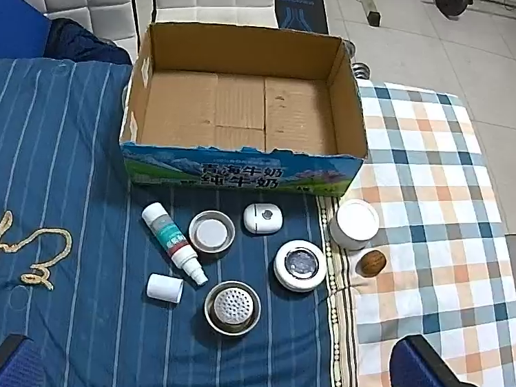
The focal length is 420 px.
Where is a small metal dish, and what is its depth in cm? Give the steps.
Position in the image: (213, 229)
Edge pixels: (200, 213), (223, 252)
Size in pixels = sqrt((223 - 200)^2 + (252 - 213)^2) = 45 px
Actual size: about 6.6 cm
Depth = focal length * actual size / size in pixels = 420 * 6.6 / 45 = 61.6 cm
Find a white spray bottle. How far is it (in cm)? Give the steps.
Position in the image: (175, 243)
Edge pixels: (148, 205), (202, 285)
Size in pixels = sqrt((202 - 148)^2 + (285 - 205)^2) = 97 px
Actual size: about 13.6 cm
Depth = focal length * actual size / size in pixels = 420 * 13.6 / 97 = 58.9 cm
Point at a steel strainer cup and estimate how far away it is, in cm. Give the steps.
Position in the image: (231, 307)
Edge pixels: (204, 308), (259, 308)
Size in pixels = 259 - 204 = 55 px
Actual size: about 6.9 cm
Depth = focal length * actual size / size in pixels = 420 * 6.9 / 55 = 52.7 cm
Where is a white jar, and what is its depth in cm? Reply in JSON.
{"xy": [357, 222], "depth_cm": 59.2}
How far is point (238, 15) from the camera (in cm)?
128.4
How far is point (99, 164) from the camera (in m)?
0.65
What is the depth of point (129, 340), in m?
0.53
